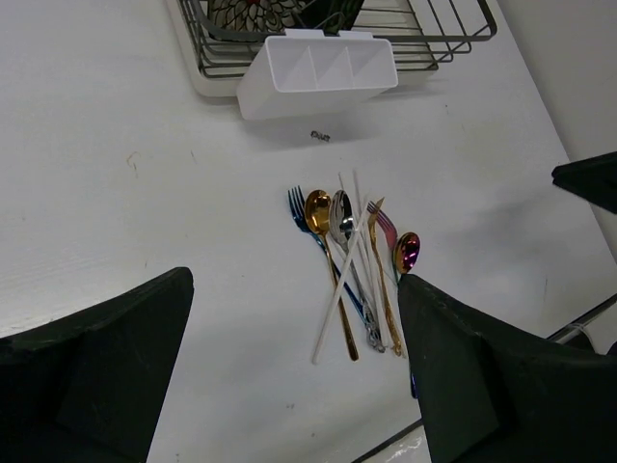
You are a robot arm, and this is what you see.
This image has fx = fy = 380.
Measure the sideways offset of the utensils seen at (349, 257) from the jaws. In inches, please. right: 2.2 inches
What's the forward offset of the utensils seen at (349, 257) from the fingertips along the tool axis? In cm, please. 20.1 centimetres
